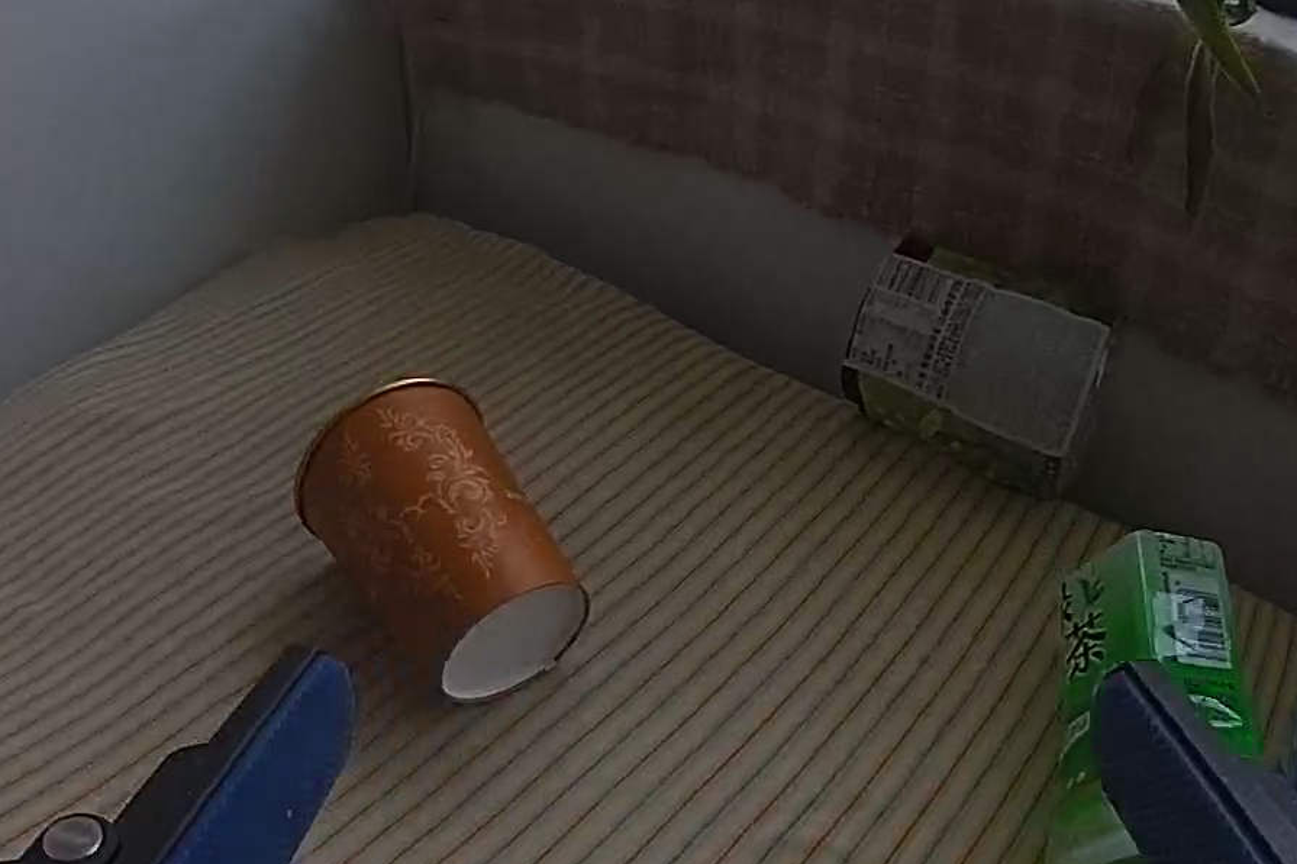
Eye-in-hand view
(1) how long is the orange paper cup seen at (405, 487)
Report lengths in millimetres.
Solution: 99 millimetres
